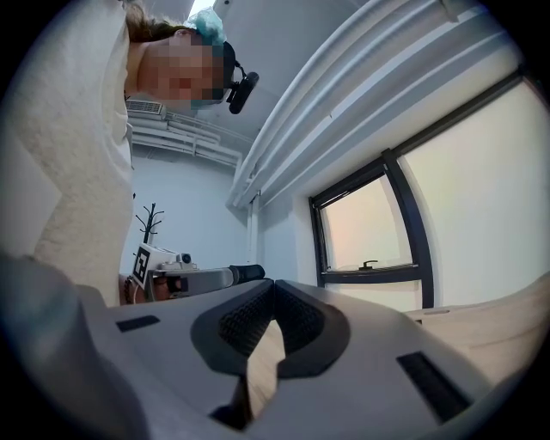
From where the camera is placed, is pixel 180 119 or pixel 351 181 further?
pixel 180 119

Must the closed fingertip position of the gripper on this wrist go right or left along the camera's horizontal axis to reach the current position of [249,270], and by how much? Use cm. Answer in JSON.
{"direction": "left", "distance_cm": 23.0}

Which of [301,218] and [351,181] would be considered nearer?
[351,181]

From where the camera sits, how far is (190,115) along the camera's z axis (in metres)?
1.543

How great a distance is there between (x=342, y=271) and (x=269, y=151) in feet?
5.465

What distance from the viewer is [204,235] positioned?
5.644 feet

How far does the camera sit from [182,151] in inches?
64.05

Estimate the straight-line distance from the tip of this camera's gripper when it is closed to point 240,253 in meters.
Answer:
1.927

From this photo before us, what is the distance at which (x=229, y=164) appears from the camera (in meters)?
1.979

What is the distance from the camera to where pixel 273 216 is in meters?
1.649

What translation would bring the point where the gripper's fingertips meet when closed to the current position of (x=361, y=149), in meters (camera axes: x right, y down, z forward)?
(0.621, -0.544, 0.654)

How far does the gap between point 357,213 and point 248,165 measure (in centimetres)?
108.4

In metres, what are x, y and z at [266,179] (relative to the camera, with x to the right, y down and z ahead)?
(-0.089, -0.430, 1.366)

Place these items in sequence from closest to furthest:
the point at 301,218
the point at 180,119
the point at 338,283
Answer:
1. the point at 338,283
2. the point at 301,218
3. the point at 180,119

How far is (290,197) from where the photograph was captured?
1.358m

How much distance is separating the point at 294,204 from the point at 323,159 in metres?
0.510

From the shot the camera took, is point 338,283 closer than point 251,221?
Yes

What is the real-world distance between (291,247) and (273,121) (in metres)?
1.062

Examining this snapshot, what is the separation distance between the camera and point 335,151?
0.894m

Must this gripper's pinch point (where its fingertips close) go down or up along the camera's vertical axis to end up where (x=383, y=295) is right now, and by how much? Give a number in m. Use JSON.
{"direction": "down", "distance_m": 0.491}

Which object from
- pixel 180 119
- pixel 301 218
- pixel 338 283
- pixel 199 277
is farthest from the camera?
pixel 180 119

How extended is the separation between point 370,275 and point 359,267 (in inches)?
4.96

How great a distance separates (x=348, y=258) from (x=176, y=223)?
6.895ft

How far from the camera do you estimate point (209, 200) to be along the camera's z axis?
6.217 ft

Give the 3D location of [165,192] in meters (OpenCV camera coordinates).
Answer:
(-1.618, -0.384, 1.564)

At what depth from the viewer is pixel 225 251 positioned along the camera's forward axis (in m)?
1.804

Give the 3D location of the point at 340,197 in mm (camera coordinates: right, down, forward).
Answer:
(611, -202, 1123)
